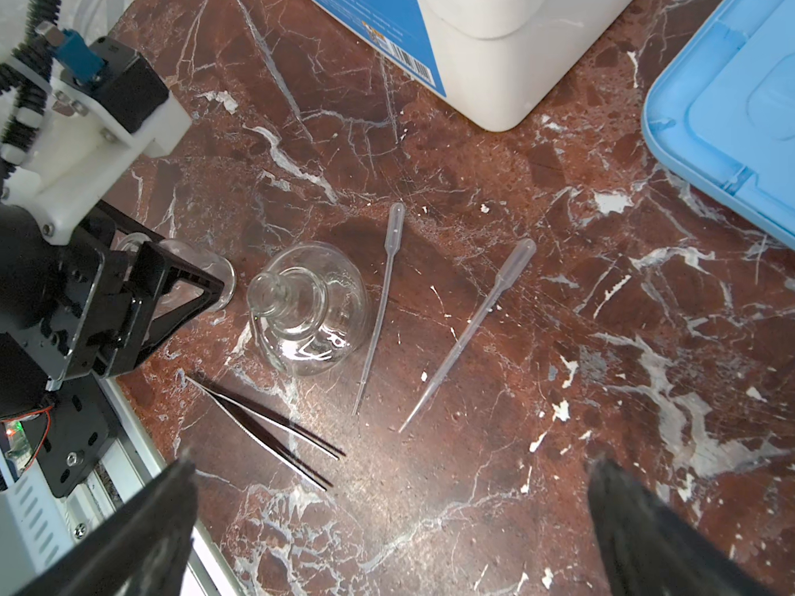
The side-to-side move that centers the gripper on the blue lid at 791,103 is 9 inches to the right.
In the gripper's forward direction, the gap from the tips to the blue lid at 791,103 measures 7 inches.
